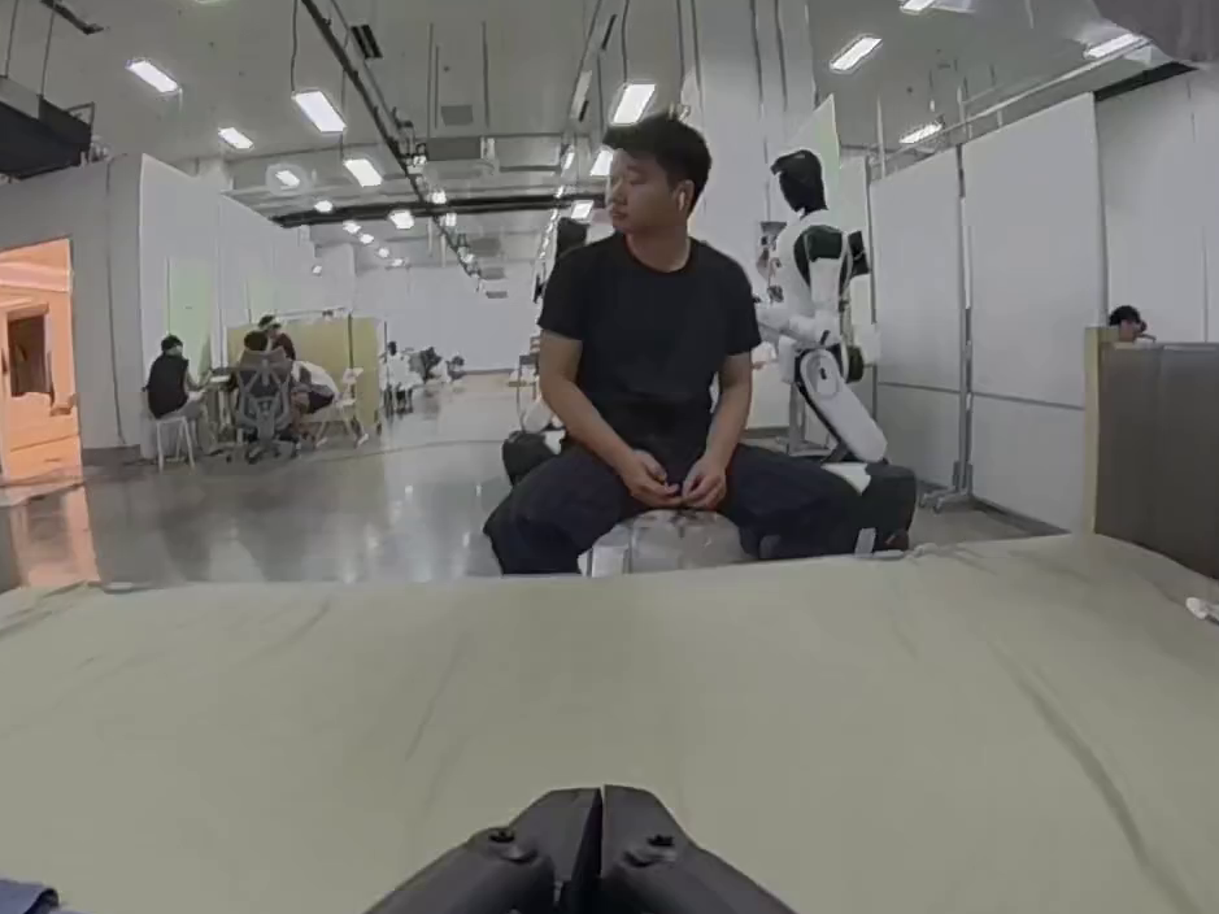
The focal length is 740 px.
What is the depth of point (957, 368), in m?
3.422
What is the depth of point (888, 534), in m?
2.592
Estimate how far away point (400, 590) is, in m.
1.071
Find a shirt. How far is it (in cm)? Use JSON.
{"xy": [656, 333], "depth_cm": 157.6}
